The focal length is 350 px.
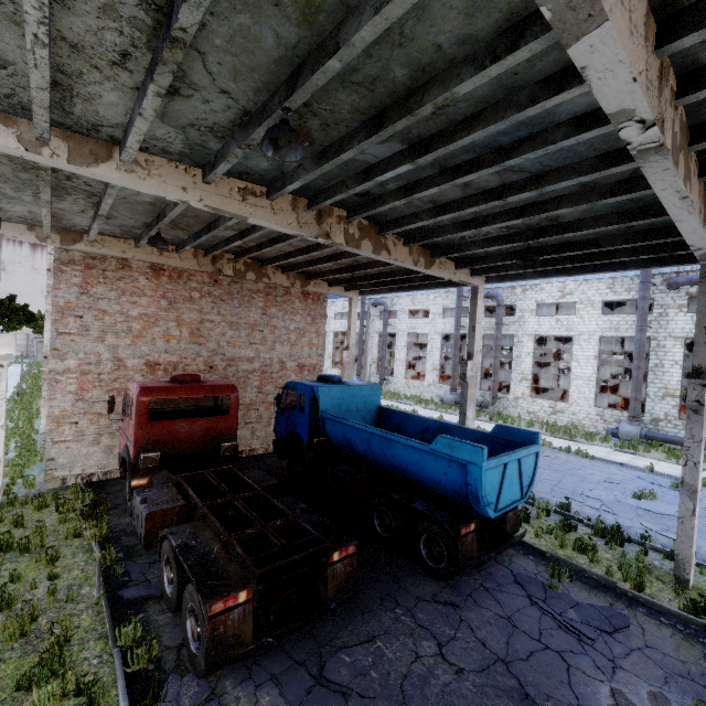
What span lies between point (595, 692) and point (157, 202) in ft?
41.0

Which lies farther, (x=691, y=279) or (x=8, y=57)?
(x=691, y=279)

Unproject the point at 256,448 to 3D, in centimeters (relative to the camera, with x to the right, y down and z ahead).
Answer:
(-434, 429, 1587)

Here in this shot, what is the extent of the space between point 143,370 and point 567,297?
28221 millimetres

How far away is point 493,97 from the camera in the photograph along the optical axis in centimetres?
446

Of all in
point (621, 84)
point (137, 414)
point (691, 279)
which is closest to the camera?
point (621, 84)

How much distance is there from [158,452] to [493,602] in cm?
886

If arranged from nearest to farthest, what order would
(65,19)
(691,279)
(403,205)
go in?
1. (65,19)
2. (403,205)
3. (691,279)

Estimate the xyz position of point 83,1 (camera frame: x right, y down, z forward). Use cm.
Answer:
(-242, -315, 317)

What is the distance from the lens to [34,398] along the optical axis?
884 inches

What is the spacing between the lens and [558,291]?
2741 centimetres

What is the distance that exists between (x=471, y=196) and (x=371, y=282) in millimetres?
8982

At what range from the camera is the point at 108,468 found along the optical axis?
40.4 ft

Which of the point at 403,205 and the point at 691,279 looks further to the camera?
the point at 691,279

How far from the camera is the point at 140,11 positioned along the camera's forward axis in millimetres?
3266

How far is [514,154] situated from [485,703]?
8.27 meters

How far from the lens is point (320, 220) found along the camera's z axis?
8156 mm

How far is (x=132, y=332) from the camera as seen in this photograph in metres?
12.5

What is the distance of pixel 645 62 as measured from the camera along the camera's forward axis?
318 cm

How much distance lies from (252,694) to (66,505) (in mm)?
7992

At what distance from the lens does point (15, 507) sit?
9984 millimetres

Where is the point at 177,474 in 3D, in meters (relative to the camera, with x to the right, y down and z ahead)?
(-4.56, 3.16, 9.16)

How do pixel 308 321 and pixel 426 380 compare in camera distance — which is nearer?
pixel 308 321
